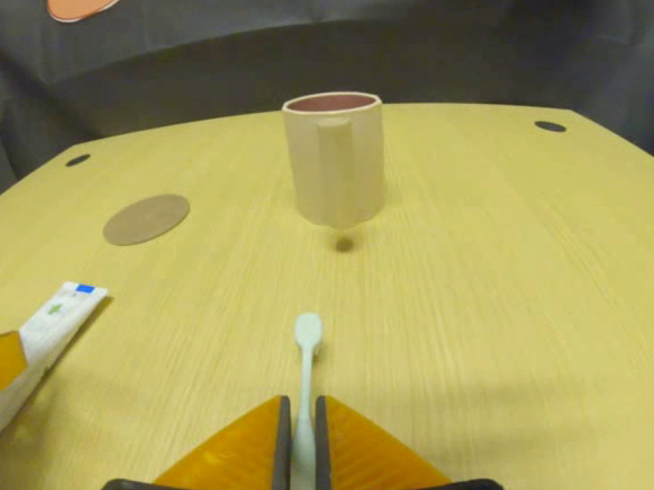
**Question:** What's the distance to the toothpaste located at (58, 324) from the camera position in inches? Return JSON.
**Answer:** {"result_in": 7.8}

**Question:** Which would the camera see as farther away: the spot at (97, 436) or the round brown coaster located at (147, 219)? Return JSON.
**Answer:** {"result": "round brown coaster located at (147, 219)"}

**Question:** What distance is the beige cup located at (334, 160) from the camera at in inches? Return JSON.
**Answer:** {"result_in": 9.1}

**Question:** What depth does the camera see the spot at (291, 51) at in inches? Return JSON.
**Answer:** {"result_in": 21.3}

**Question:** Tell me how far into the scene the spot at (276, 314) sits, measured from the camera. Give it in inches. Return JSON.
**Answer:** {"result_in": 8.6}

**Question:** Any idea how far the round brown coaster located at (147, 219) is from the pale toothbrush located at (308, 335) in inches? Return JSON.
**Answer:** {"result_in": 9.3}

